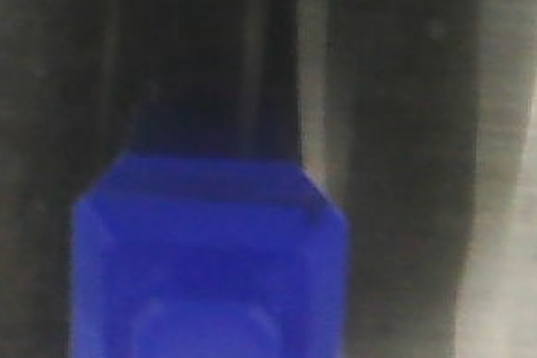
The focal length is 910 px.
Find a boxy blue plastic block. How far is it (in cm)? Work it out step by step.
Location: (208, 261)
Endpoints: (73, 305), (343, 318)
Span in pixels = sqrt((343 - 73)^2 + (318 - 305)^2) = 270 px
True span: about 4.4 cm
Depth = focal length * true span / span in pixels = 910 * 4.4 / 270 = 14.8 cm
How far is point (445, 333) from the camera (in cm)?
21.7
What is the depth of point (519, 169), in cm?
21.0
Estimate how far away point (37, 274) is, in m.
0.217
